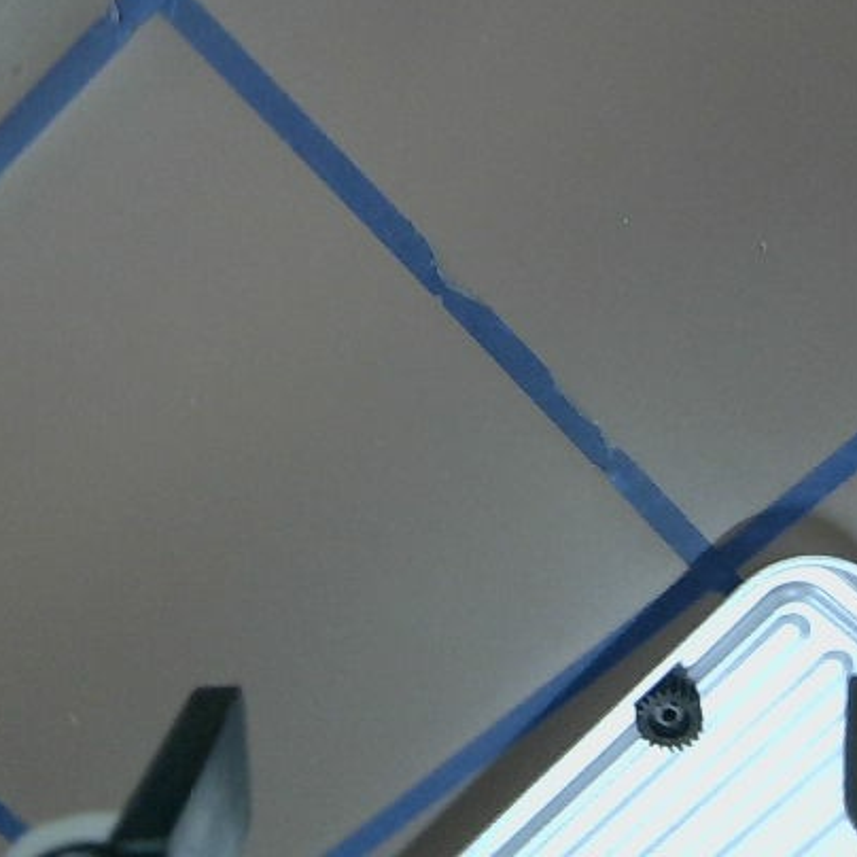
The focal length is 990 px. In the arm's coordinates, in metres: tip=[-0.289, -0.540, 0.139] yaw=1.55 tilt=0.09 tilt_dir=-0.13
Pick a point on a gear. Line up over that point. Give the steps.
Gear: pixel (667, 709)
Going straight down, the gripper lands at: (510, 445)
Error right in the picture ≈ 0.049 m
Error up in the picture ≈ -0.090 m
Picture right, in the arm's axes = (cos(yaw), sin(yaw)) = (cos(1.55), sin(1.55)) = (0.021, 1.000)
Picture up, in the arm's axes = (-sin(yaw), cos(yaw)) = (-1.000, 0.021)
Move = error right × picture right + error up × picture up = 0.049 × (0.021, 1.000) + (-0.090) × (-1.000, 0.021) = (0.091, 0.047) m
New position = tip + move = (-0.289, -0.540) + (0.091, 0.047) = (-0.198, -0.493) m
Distance to move = √(0.091² + 0.047²) = 0.102 m
Lined up before moving (within 0.02 m)? 0.102 ≥ 0.02, so no
